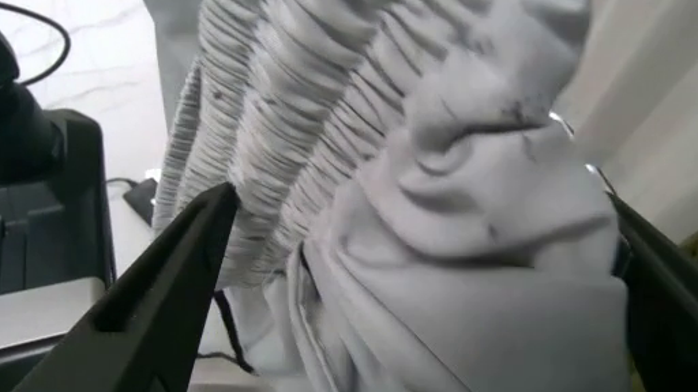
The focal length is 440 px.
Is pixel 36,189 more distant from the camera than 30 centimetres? Yes
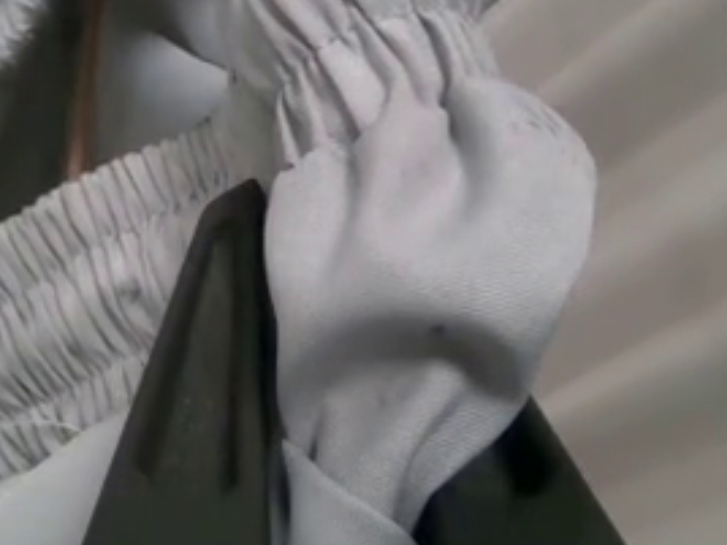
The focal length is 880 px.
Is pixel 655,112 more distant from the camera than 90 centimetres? Yes
